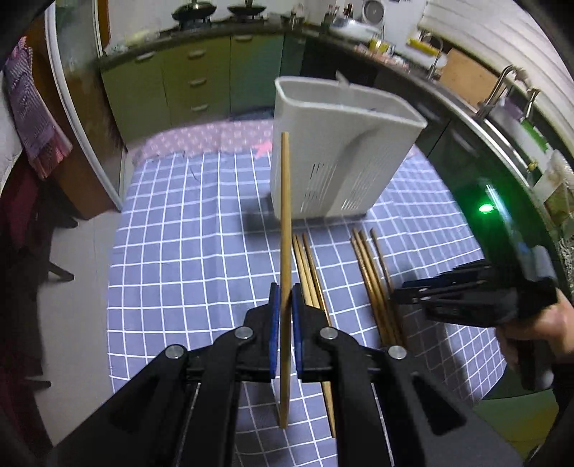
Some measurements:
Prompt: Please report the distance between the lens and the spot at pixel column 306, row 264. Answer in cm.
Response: around 24.8 centimeters

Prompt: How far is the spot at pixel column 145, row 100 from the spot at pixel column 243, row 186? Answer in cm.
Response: around 145.9 centimeters

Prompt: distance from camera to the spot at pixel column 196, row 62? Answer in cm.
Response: around 103.6 centimeters

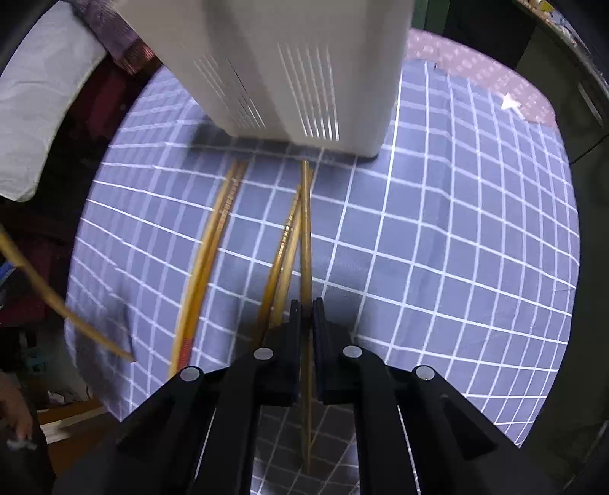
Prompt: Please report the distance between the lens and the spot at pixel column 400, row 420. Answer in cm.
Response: around 4.8 centimeters

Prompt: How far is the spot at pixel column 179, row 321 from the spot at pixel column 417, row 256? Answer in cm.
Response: around 18.3 centimeters

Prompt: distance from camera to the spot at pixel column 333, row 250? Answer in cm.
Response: around 15.4 centimeters

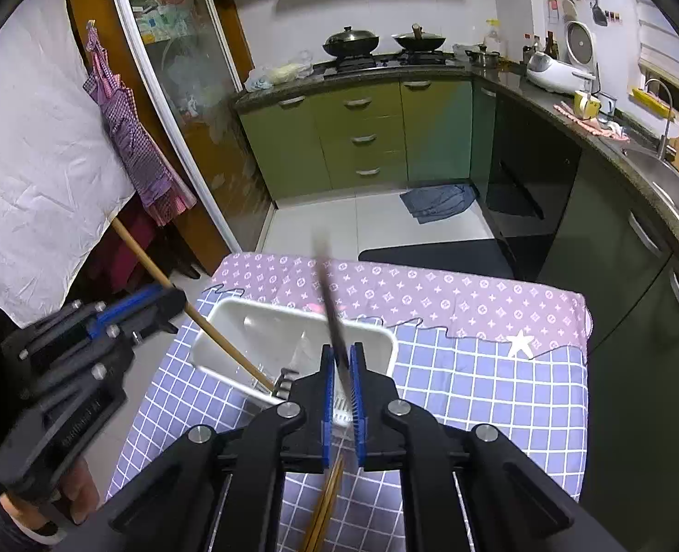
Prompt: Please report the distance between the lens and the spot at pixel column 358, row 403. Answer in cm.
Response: around 8.4 centimeters

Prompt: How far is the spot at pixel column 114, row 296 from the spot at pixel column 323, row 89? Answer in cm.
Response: around 147.8 centimeters

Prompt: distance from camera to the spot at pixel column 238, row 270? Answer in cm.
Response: around 47.7 centimeters

